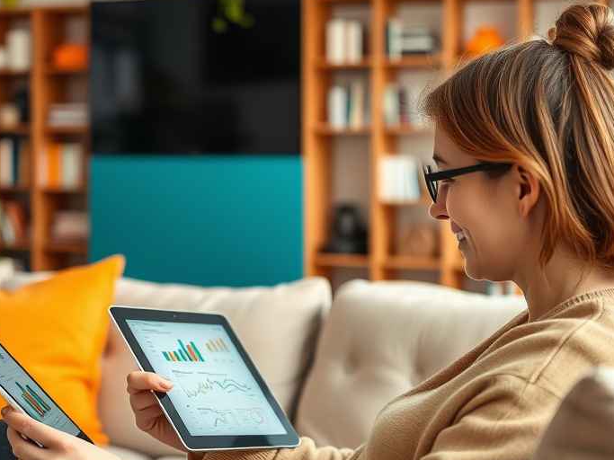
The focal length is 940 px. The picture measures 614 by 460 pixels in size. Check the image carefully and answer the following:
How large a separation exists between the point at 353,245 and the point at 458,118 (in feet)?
12.5

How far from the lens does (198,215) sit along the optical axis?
192 inches

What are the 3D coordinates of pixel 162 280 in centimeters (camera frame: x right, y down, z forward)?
(-76, 27, 494)

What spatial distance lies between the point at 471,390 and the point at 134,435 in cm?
139

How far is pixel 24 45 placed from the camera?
5.37m

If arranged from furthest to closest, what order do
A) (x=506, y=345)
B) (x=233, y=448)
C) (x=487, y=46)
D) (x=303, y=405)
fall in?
1. (x=487, y=46)
2. (x=303, y=405)
3. (x=233, y=448)
4. (x=506, y=345)

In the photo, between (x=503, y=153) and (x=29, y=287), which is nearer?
(x=503, y=153)

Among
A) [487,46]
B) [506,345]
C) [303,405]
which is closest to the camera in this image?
[506,345]

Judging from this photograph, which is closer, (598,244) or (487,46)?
(598,244)

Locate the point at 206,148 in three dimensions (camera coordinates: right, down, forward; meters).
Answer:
(-0.53, -0.42, 4.92)

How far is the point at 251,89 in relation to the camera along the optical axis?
16.0 ft

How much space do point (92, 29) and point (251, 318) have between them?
3288 mm

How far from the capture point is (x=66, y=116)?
17.5ft

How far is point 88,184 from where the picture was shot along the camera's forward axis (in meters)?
5.23

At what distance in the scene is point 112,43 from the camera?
507cm

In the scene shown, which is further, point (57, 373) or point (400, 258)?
point (400, 258)

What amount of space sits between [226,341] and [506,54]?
0.62m

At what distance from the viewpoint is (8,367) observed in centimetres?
120

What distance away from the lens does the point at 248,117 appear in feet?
16.0

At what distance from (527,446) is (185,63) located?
14.1 ft

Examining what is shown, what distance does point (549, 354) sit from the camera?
3.14 feet

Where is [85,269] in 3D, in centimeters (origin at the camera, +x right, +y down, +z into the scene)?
(-55, 10, 234)

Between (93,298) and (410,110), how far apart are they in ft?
9.33
